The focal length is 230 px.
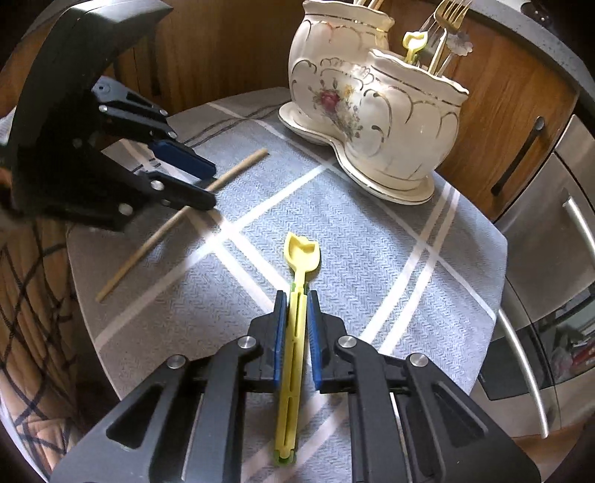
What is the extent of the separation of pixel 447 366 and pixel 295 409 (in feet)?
0.35

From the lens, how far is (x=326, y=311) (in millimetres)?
133

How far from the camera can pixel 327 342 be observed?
8.1 centimetres

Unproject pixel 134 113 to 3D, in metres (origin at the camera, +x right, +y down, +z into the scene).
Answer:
(-0.117, -0.095, 0.115)

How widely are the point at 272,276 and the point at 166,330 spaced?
2.91 inches

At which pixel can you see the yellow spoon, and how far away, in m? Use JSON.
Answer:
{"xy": [299, 256], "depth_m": 0.149}

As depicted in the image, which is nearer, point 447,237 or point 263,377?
point 263,377

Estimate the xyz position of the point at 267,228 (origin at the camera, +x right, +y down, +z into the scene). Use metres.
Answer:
(-0.019, -0.011, 0.162)

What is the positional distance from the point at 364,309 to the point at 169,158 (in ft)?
0.57

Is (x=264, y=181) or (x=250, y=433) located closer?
(x=250, y=433)

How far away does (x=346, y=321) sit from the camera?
13.0 centimetres

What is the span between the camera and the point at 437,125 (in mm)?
115

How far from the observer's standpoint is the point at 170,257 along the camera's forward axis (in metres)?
0.14

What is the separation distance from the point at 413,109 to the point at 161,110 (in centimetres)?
19.0

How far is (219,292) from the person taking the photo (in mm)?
131

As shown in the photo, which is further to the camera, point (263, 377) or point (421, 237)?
point (421, 237)

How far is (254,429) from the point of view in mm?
89

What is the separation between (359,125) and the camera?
146 millimetres
